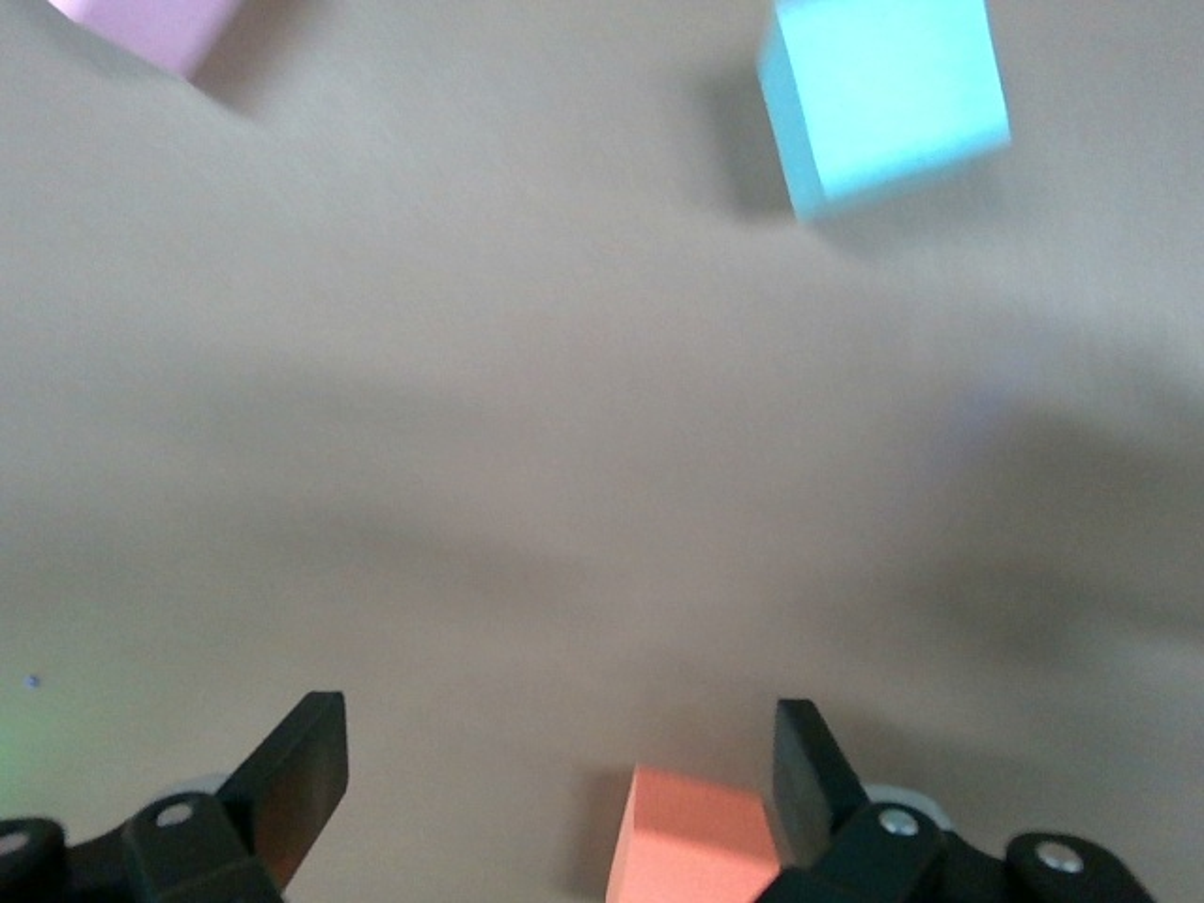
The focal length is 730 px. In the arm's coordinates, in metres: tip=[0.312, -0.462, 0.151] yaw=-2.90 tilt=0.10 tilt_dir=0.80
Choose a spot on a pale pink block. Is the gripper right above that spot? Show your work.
Pale pink block: at (697, 841)
Where the gripper would land: (617, 547)
Offset right in the image ≈ 0.033 m
Offset up in the image ≈ -0.104 m
Image right, in the arm's axes = (cos(yaw), sin(yaw)) = (cos(-2.90), sin(-2.90)) = (-0.971, -0.239)
Image up, in the arm's axes = (-sin(yaw), cos(yaw)) = (0.239, -0.971)
Move = offset right × image right + offset up × image up = 0.033 × (-0.971, -0.239) + (-0.104) × (0.239, -0.971) = (-0.057, 0.093) m
New position = tip + move = (0.312, -0.462) + (-0.057, 0.093) = (0.255, -0.369) m
Length of the move = √((-0.057)² + 0.093²) = 0.109 m
Lined up (within 0.02 m)? 0.109 ≥ 0.02, so no
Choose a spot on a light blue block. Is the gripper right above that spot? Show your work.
Light blue block: at (885, 93)
Where the gripper would land: (617, 547)
Offset right in the image ≈ 0.093 m
Offset up in the image ≈ 0.165 m
Image right, in the arm's axes = (cos(yaw), sin(yaw)) = (cos(-2.90), sin(-2.90)) = (-0.971, -0.239)
Image up, in the arm's axes = (-sin(yaw), cos(yaw)) = (0.239, -0.971)
Move = offset right × image right + offset up × image up = 0.093 × (-0.971, -0.239) + 0.165 × (0.239, -0.971) = (-0.051, -0.182) m
New position = tip + move = (0.312, -0.462) + (-0.051, -0.182) = (0.261, -0.644) m
Length of the move = √((-0.051)² + (-0.182)²) = 0.189 m
Lined up (within 0.02 m)? 0.189 ≥ 0.02, so no
